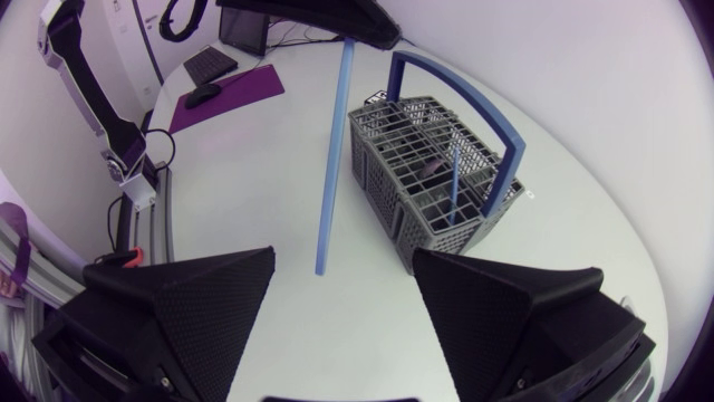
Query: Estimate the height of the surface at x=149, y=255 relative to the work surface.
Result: roughly 4.0 cm
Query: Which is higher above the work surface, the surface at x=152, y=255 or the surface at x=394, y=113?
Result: the surface at x=394, y=113
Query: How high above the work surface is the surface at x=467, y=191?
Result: roughly 11.9 cm
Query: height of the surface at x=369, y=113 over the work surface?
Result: roughly 12.3 cm
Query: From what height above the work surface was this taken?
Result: roughly 32.3 cm
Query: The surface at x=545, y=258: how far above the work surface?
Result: roughly 0.0 cm
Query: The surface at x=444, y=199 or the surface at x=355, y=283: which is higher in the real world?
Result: the surface at x=444, y=199
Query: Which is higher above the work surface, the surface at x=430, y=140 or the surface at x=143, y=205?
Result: the surface at x=430, y=140
